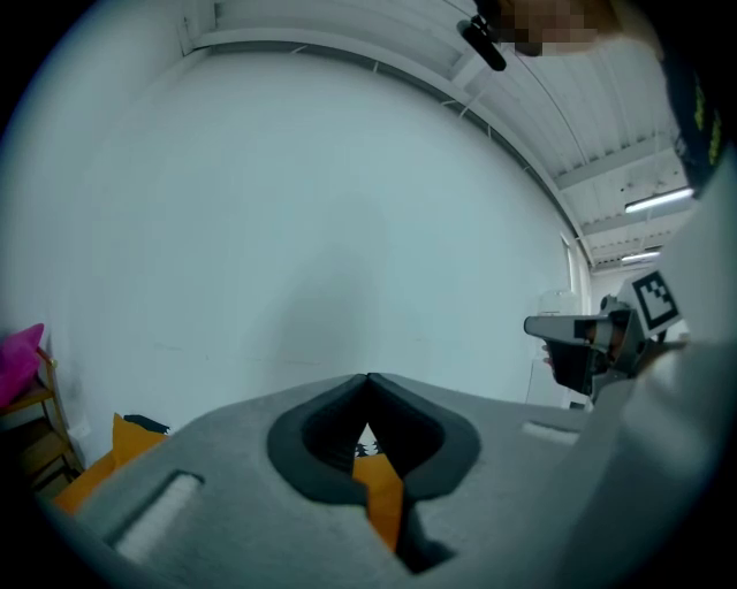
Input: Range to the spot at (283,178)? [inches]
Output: 18.8in
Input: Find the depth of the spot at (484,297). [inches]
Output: 28.8in
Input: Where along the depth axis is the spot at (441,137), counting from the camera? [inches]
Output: 30.6in
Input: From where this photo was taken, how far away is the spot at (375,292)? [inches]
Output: 21.7in
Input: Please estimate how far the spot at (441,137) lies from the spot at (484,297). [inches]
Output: 37.5in
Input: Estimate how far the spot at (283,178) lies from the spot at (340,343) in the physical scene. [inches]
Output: 22.0in
